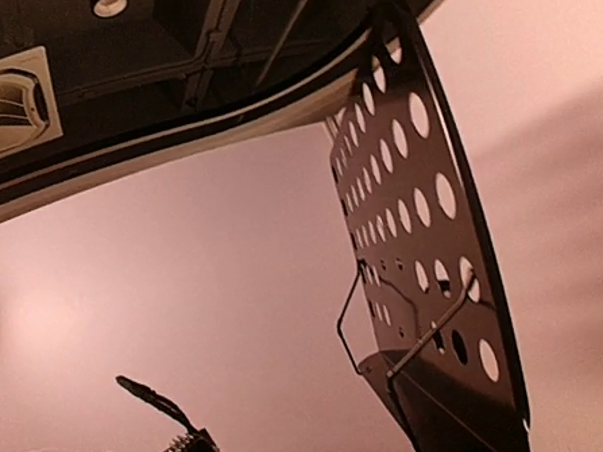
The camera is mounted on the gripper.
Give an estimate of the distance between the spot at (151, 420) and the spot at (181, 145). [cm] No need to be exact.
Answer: 278 cm
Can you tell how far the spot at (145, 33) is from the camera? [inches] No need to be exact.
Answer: 120 in
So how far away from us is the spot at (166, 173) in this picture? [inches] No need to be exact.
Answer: 37 in
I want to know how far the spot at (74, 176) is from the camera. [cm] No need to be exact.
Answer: 306 cm
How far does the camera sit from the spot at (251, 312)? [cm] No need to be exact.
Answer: 94 cm
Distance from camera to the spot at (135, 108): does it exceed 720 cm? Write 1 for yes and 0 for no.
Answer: 0
